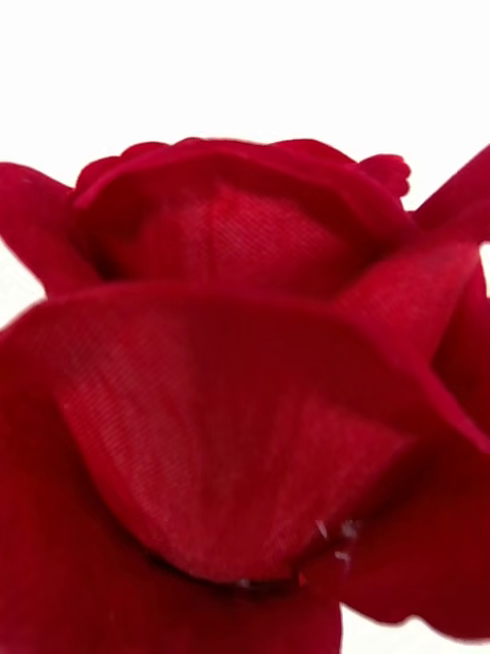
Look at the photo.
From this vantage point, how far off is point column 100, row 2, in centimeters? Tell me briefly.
Point column 100, row 2 is at a depth of 9.5 centimetres.

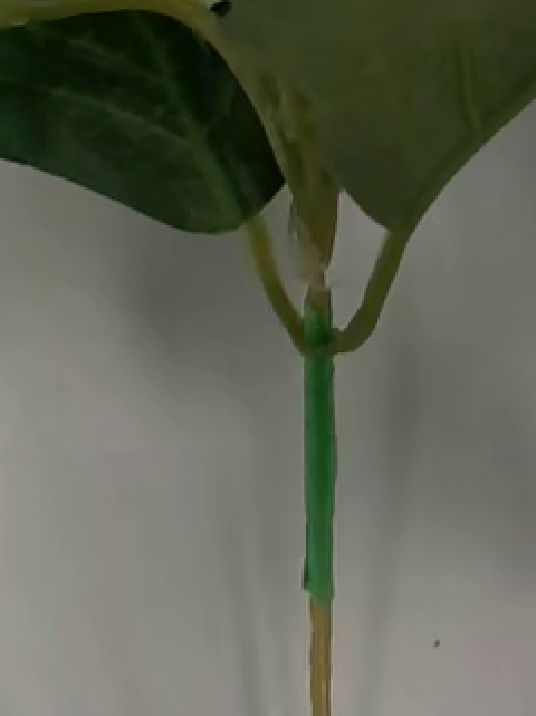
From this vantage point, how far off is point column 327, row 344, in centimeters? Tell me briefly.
Point column 327, row 344 is at a depth of 13.2 centimetres.

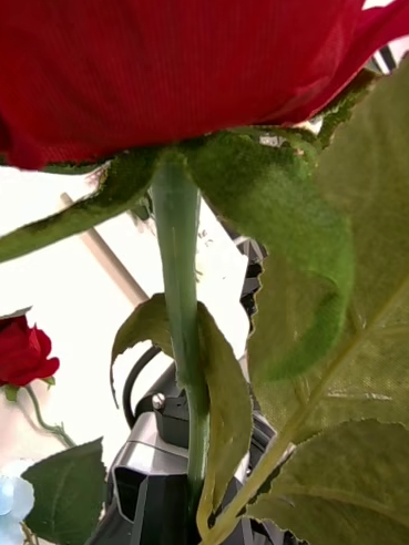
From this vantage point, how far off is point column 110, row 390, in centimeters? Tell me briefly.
Point column 110, row 390 is at a depth of 58.7 centimetres.

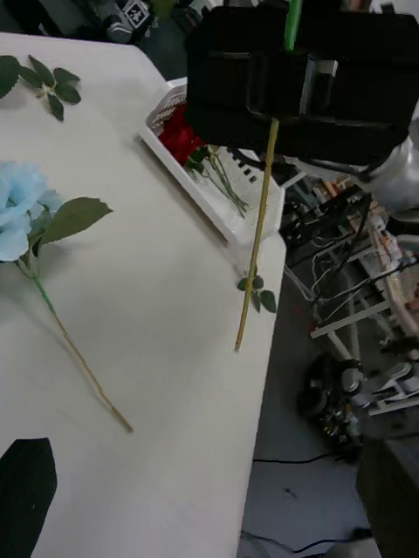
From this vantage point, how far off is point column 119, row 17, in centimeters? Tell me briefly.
Point column 119, row 17 is at a depth of 190.4 centimetres.

